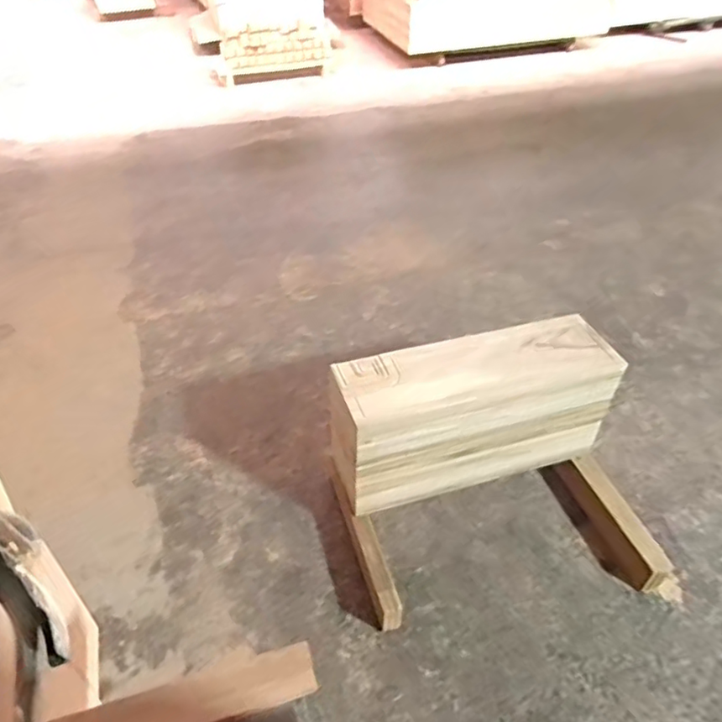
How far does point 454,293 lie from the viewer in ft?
7.839

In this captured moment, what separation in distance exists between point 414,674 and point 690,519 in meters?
0.849

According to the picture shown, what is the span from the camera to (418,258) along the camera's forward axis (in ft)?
8.105

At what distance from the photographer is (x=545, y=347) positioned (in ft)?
4.754

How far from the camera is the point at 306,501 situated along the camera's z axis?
161.5cm

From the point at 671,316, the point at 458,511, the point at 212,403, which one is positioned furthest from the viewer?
the point at 671,316

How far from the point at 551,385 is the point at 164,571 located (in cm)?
110.7

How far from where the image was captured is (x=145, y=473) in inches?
65.29

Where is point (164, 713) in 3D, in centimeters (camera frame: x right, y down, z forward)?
(-17.6, 31.6, 50.6)

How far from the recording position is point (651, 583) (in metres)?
1.432

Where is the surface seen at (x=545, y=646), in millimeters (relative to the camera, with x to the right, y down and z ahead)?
(426, 665, 1345)

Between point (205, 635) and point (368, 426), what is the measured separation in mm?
663

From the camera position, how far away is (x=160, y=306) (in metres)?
2.226

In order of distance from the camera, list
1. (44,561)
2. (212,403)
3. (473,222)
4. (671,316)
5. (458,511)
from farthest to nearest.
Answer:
(473,222) > (671,316) > (212,403) > (458,511) > (44,561)

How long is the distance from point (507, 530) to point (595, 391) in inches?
17.12

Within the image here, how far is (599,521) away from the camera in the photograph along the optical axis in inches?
59.57

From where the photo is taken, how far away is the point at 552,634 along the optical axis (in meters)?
1.364

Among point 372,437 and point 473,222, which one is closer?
point 372,437

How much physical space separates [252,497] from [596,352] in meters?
1.009

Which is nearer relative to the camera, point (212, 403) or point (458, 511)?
point (458, 511)

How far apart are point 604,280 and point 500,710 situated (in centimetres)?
153.2

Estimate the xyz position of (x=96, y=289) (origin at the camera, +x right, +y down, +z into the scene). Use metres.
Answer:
(-1.086, -0.293, 2.343)

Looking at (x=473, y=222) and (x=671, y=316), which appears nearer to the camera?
(x=671, y=316)
